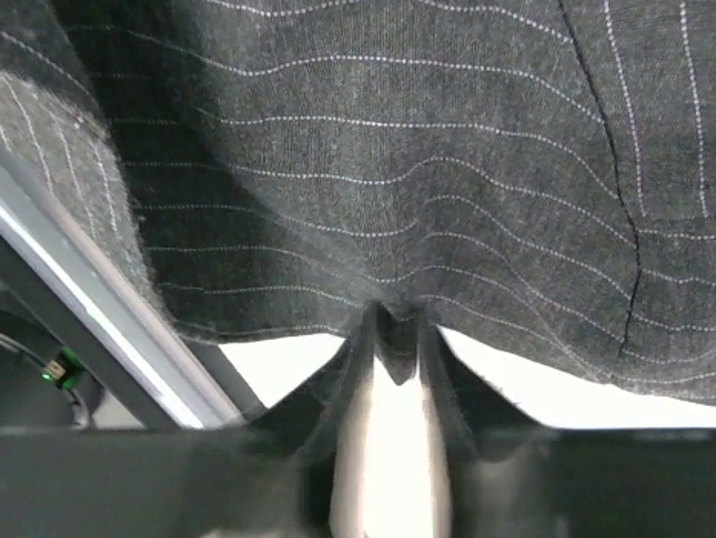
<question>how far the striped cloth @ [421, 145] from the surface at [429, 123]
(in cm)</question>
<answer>~0.5 cm</answer>
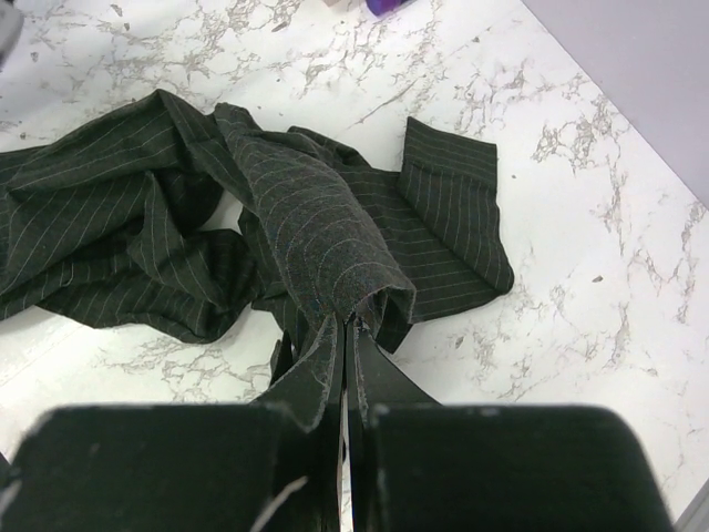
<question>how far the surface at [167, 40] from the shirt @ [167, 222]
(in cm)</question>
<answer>~23.3 cm</answer>
